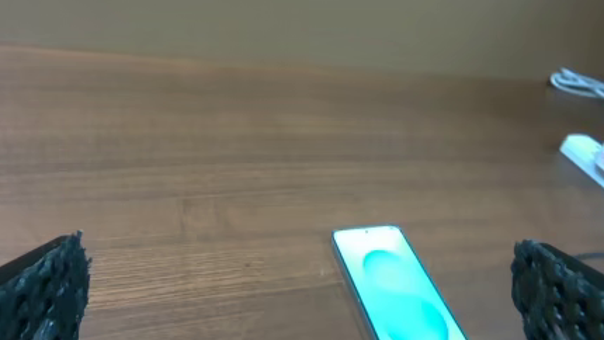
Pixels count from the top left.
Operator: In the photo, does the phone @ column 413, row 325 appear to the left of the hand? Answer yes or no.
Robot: no
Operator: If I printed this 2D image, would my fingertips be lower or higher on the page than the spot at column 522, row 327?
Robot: higher
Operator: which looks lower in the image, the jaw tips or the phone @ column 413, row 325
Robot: the phone @ column 413, row 325
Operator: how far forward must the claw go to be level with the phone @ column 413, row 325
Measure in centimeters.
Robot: 15.8 cm
